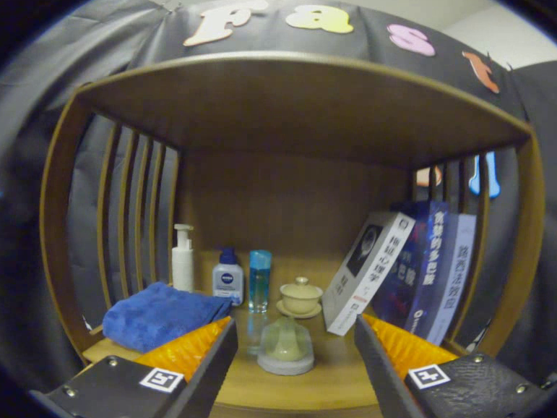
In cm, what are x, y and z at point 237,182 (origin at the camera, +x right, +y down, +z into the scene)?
(-9.0, -6.6, 50.7)

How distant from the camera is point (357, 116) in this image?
264 millimetres

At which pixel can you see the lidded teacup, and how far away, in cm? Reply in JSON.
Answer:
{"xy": [300, 297], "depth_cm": 38.4}

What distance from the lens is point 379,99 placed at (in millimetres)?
210

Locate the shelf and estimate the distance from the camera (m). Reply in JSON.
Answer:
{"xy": [294, 387], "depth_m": 0.200}

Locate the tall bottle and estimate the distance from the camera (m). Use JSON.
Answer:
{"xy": [258, 280], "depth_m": 0.416}

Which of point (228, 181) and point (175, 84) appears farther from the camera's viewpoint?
point (228, 181)

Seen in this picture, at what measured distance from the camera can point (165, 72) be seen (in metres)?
0.17

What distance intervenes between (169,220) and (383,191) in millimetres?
479

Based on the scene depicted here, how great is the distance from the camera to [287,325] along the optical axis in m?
0.28

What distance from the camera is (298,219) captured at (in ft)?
1.64

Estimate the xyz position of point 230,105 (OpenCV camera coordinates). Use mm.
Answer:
(-62, -149, 268)

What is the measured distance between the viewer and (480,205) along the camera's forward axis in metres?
0.25

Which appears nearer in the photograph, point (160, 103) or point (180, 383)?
point (180, 383)

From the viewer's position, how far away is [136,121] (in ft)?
0.97

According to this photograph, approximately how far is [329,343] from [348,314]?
6.4 centimetres

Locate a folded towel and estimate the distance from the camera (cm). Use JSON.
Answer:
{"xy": [160, 314], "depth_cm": 26.7}

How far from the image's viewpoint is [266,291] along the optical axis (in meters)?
0.42

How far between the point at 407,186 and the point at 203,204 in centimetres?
46.7

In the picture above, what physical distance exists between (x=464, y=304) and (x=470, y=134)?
27.9cm

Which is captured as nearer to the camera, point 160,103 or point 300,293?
point 160,103

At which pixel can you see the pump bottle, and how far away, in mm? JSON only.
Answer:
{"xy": [183, 259], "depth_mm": 425}
